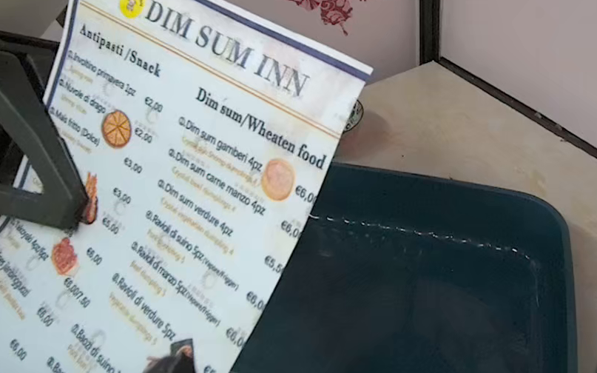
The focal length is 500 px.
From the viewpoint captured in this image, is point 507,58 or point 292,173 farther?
point 507,58

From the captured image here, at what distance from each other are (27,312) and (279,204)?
127 millimetres

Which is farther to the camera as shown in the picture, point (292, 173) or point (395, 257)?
point (395, 257)

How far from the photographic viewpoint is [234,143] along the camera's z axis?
0.192 m

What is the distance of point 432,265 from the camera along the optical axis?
0.549m

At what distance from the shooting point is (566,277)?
0.428 meters

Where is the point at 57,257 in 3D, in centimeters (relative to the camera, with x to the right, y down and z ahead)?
(-9.7, 2.4, 24.1)

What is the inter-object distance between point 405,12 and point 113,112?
750 millimetres

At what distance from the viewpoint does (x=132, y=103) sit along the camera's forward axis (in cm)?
21.5

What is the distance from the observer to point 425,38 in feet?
2.952

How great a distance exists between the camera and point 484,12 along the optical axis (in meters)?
0.770

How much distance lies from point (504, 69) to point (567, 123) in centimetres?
13.9

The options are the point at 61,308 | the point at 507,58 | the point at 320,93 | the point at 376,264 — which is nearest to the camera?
the point at 320,93

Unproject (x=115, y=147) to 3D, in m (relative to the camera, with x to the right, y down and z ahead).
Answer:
(-0.072, -0.017, 0.222)

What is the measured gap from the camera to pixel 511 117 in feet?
2.434

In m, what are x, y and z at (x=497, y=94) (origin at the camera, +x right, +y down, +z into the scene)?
(0.345, -0.148, 0.806)

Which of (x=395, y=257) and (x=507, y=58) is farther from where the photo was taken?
(x=507, y=58)

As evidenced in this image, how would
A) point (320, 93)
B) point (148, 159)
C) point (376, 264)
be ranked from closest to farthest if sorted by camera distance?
point (320, 93) → point (148, 159) → point (376, 264)

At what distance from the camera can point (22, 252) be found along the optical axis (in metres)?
0.250

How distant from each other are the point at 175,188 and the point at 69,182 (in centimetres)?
5.0

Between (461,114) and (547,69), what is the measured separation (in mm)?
151

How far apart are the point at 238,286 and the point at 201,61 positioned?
3.12 inches

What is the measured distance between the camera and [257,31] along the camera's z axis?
183 millimetres
